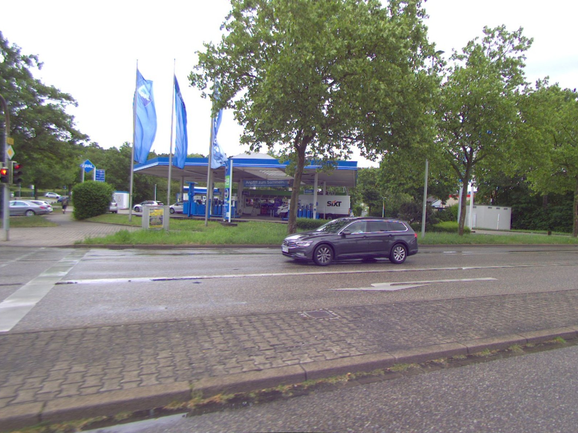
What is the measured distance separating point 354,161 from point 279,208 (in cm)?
993

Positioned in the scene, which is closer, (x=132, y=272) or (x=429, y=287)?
(x=429, y=287)

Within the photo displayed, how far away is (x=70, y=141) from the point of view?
2542 cm

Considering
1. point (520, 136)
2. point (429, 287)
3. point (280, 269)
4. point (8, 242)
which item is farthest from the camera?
point (520, 136)

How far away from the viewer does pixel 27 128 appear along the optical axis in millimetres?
21838

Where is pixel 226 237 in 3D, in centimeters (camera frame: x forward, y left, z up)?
(1552, 271, -86)

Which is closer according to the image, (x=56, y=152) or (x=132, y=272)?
(x=132, y=272)

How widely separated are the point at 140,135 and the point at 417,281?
69.9 ft

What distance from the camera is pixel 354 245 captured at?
11.1m

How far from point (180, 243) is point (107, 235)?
2788 mm

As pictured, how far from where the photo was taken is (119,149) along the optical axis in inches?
2516

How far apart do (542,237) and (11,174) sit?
98.4 feet

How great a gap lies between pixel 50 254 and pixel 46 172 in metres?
40.4

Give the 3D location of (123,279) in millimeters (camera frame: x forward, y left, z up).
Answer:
(7061, 3266, -1189)

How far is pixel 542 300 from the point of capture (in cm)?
601

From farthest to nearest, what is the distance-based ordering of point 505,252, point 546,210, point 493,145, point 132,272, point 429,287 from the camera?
1. point 546,210
2. point 493,145
3. point 505,252
4. point 132,272
5. point 429,287

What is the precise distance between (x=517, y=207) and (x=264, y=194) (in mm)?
33605

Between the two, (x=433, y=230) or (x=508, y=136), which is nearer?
(x=508, y=136)

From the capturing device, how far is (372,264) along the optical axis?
33.4 feet

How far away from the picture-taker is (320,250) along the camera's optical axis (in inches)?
411

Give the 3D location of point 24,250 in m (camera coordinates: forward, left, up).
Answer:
(10.93, 8.06, -1.00)

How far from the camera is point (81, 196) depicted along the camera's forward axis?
1017 inches

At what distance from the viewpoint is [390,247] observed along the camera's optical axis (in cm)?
1163
